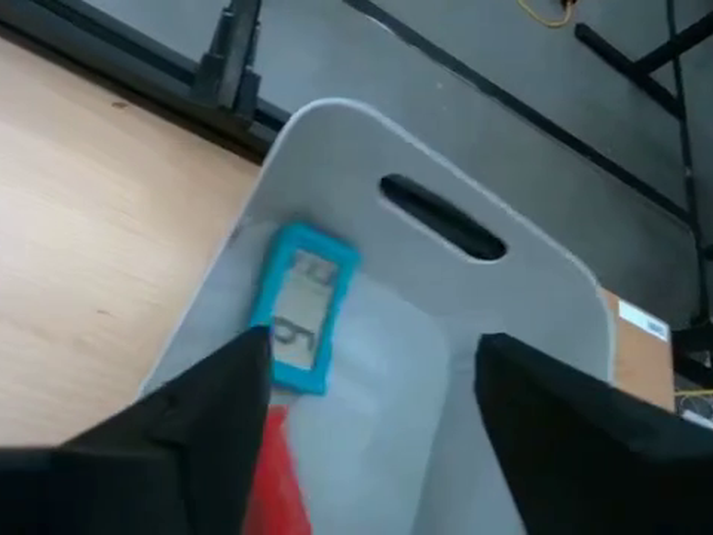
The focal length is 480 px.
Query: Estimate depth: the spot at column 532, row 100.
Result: 6.2ft.
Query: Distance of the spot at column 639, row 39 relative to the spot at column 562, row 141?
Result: 3.7ft.
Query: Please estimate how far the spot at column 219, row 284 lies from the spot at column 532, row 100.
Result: 6.4ft.
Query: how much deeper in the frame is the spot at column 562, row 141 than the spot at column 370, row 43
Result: 1.2ft.
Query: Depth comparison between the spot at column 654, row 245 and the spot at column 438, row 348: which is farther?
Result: The spot at column 654, row 245.
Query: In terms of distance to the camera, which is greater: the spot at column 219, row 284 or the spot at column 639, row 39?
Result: The spot at column 639, row 39.
